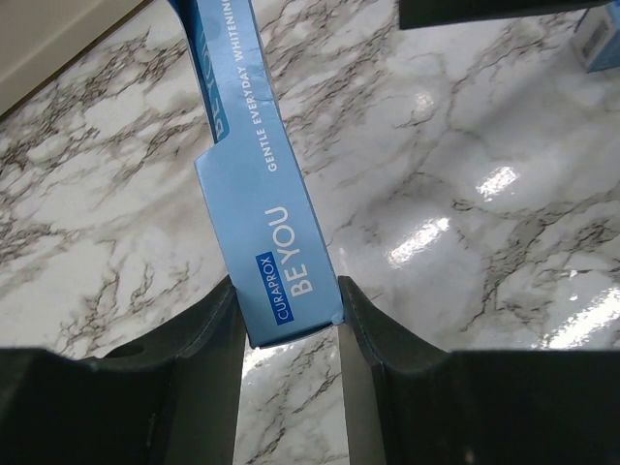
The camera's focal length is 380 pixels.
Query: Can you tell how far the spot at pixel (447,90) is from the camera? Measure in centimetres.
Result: 27.4 centimetres
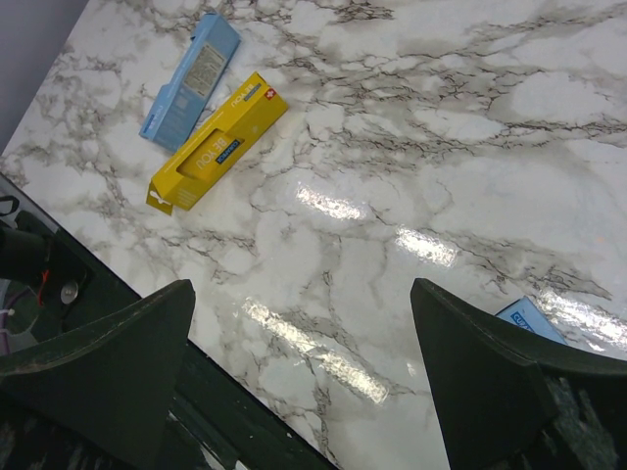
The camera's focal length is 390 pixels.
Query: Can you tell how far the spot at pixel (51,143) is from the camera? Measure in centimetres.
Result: 57.6 centimetres
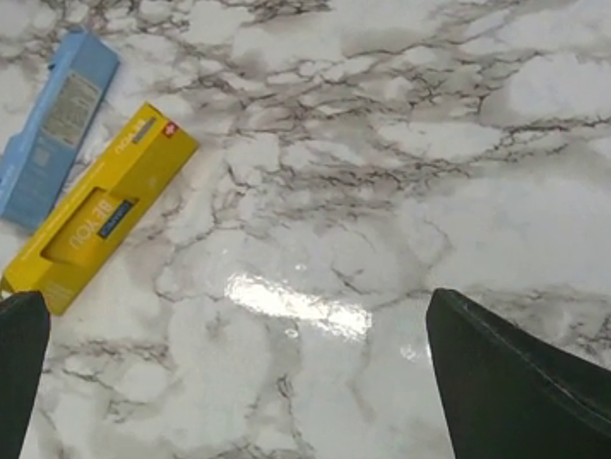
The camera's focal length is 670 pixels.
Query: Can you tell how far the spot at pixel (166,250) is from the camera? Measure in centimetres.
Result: 45.5 centimetres
